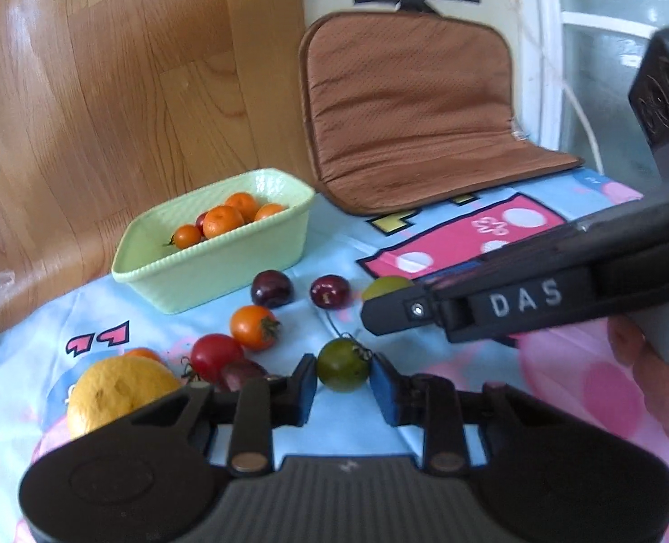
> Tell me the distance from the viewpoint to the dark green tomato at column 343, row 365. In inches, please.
5.4 in
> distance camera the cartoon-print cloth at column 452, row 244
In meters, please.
0.258 m
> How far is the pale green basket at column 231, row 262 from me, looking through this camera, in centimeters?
23.3 cm
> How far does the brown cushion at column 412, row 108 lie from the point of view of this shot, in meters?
0.418 m
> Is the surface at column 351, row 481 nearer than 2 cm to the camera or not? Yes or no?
no
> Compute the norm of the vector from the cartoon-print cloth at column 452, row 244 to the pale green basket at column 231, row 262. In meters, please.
0.171 m
